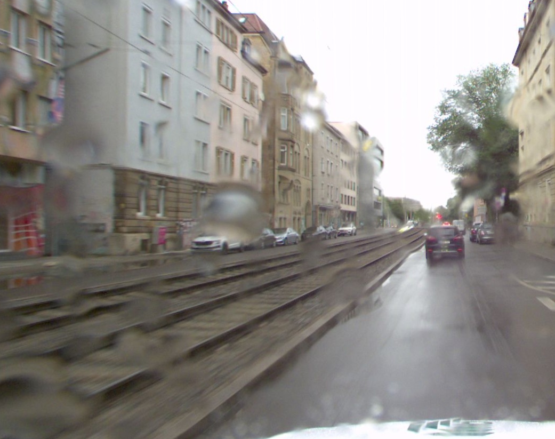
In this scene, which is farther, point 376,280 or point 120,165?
point 120,165

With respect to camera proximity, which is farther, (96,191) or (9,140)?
(96,191)

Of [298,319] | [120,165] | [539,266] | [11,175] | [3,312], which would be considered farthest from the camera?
[120,165]

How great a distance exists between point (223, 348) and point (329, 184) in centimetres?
6787

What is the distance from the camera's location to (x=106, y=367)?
6752mm

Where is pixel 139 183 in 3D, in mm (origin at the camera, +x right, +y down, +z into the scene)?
(-6829, -1928, 31974)

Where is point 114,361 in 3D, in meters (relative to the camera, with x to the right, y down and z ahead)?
(-1.76, 1.64, 6.95)

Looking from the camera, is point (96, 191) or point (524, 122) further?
point (524, 122)

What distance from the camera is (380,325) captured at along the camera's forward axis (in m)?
7.96

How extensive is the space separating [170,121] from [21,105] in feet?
30.5

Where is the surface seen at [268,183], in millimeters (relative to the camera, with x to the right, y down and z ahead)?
(-227, -3427, 52192)

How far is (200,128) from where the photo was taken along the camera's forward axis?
37855mm

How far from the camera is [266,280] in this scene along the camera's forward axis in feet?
49.6

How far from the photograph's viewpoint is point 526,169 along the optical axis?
35954mm

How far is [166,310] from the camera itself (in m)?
10.5

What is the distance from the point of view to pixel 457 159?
56347mm

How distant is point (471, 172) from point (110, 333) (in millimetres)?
52709

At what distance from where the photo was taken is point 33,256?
27863 millimetres

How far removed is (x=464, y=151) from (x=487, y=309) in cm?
5263

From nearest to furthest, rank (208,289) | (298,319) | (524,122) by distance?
(298,319)
(208,289)
(524,122)

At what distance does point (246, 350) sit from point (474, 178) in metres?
51.8

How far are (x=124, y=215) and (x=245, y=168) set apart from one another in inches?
660

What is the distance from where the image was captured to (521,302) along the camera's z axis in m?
9.14
